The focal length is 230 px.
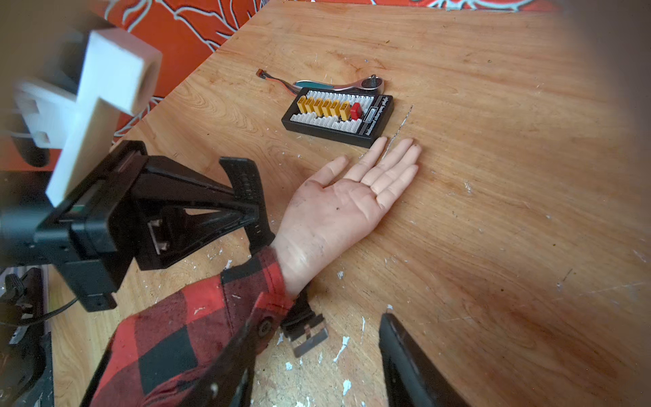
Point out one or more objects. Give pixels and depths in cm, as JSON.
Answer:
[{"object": "metal buckle", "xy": [306, 332], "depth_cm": 20.6}]

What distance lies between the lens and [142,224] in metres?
0.14

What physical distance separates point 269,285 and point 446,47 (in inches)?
14.51

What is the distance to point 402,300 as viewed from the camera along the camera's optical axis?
7.61 inches

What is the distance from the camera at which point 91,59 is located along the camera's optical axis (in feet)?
0.35

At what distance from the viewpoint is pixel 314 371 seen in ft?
0.62

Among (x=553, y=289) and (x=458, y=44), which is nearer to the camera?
(x=553, y=289)

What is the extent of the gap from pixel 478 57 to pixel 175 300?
0.41 m

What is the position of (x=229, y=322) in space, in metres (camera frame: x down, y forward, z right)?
(0.079, 0.157, -0.061)

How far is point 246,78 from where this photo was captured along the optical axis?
0.46 metres

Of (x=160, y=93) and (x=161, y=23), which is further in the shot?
(x=160, y=93)

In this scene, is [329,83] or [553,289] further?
[329,83]

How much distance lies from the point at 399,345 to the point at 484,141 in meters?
0.24

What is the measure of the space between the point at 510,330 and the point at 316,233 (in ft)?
0.51

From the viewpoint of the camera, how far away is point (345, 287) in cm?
21.3

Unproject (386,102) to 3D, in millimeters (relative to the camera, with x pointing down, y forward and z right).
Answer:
(-111, 281, 84)

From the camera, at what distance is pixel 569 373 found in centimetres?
14.5

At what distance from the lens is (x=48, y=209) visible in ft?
0.39
